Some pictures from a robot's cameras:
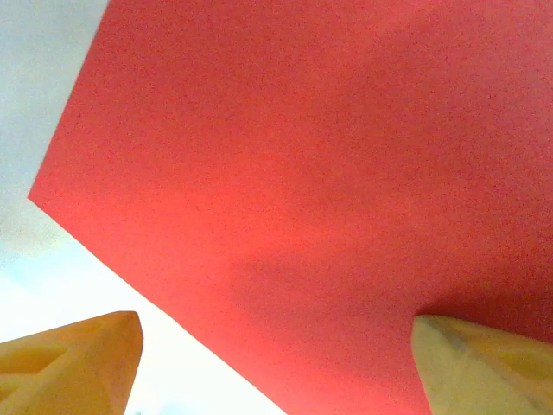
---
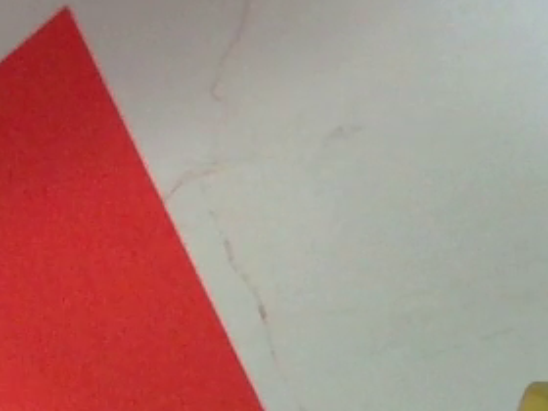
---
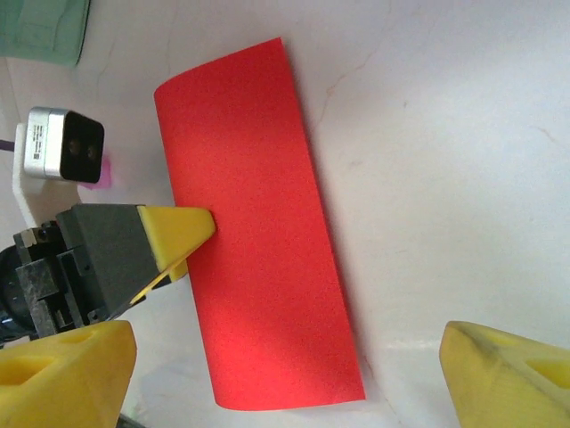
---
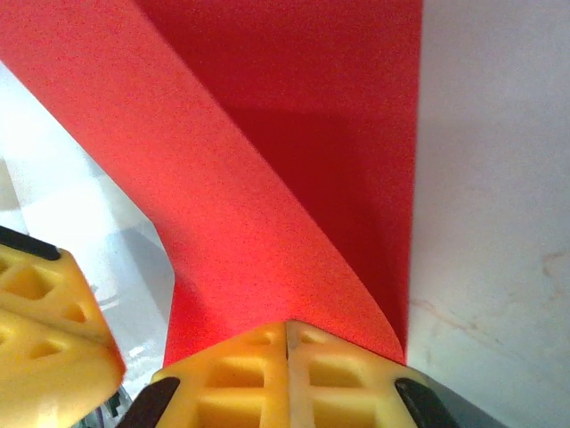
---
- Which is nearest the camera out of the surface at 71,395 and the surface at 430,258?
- the surface at 430,258
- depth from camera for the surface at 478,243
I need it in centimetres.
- 5.1 cm
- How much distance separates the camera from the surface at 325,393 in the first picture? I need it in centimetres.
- 13.9 cm
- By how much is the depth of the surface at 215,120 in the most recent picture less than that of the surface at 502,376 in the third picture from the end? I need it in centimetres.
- 8.6 cm
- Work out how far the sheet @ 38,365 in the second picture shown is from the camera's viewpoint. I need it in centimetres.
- 21.2 cm
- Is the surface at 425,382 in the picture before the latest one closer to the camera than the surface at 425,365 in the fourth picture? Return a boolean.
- false
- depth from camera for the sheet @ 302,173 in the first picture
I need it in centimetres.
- 8.1 cm
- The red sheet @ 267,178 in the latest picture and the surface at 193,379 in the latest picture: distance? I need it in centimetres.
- 4.1 cm
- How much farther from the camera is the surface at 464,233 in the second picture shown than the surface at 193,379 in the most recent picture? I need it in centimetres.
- 9.4 cm
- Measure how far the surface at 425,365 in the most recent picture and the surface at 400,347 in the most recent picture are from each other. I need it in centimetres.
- 0.5 cm
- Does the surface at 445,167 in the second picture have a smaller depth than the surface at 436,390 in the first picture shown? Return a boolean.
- false
